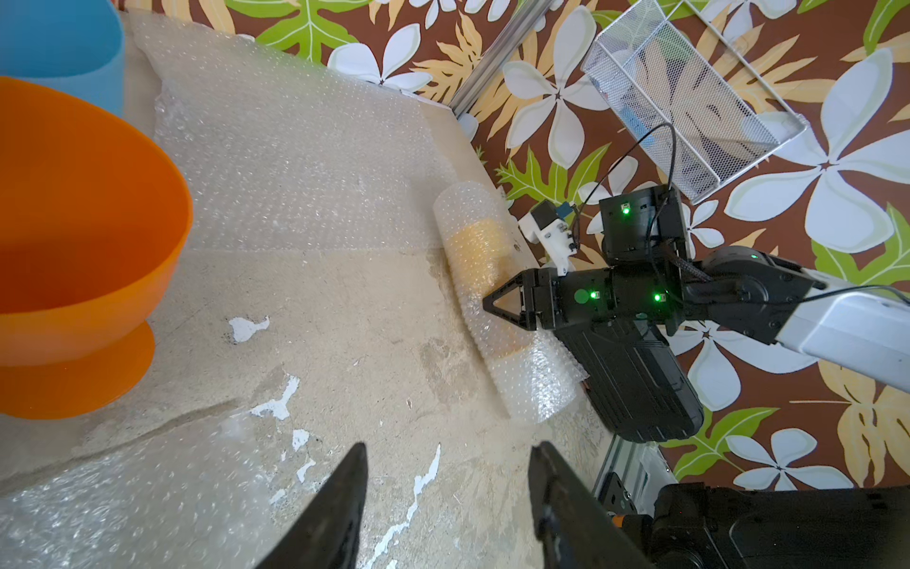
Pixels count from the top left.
the upright orange plastic goblet located at [74, 221] lateral offset: 17.4 cm to the left
gap fingertips the yellow plastic goblet located at [480, 255]: 34.6 cm
EE vertical move in image to aim at the upright orange plastic goblet located at [74, 221]: up
axial distance tip to the upright orange plastic goblet located at [74, 221]: 8.0 cm
